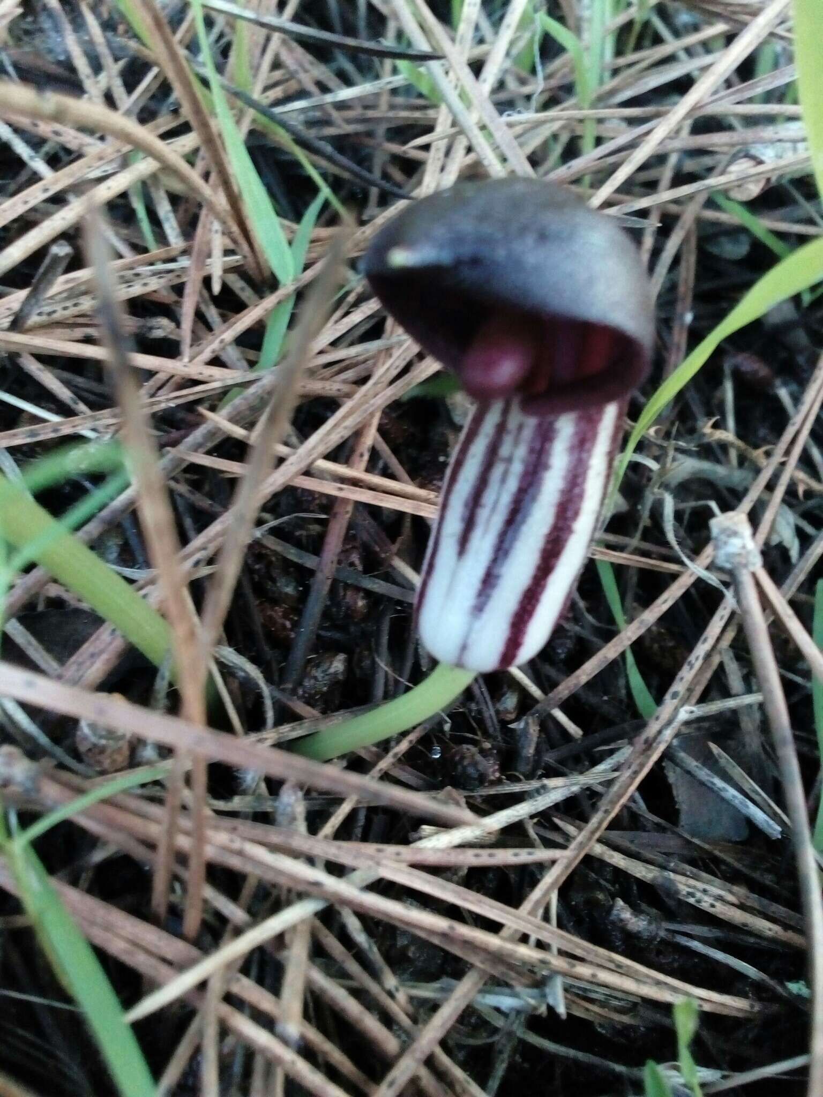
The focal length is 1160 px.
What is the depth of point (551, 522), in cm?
10.2
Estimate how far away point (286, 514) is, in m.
0.13
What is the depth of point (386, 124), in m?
0.14
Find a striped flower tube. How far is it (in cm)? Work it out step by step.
Position in the image: (527, 390)
Opposite edges: (507, 666), (520, 179)
Apparent size = √((520 − 507)² + (666 − 179)²) = 487 px
Actual size ≈ 4.2 cm
Distance = focal length × actual size ÷ apparent size = 1160 × 4.2 ÷ 487 = 10.0 cm
